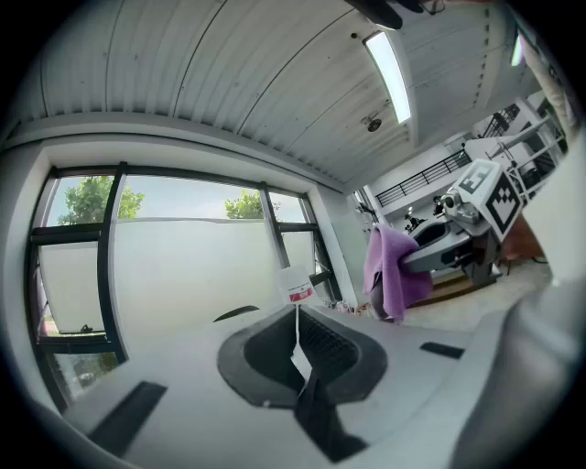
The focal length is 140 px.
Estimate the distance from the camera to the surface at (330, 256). 2.2m.
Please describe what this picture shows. A fisheye view of a bright indoor space shows large dark-framed windows on the left, a pale ridged ceiling with lights, and a gripper-like device with black-and-white markers holding a purple cloth on the right.
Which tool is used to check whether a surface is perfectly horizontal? A spirit level.
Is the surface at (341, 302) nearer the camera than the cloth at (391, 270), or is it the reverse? The cloth at (391, 270).
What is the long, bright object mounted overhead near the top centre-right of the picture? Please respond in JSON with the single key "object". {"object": "ceiling light"}
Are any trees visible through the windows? Yes, there are.
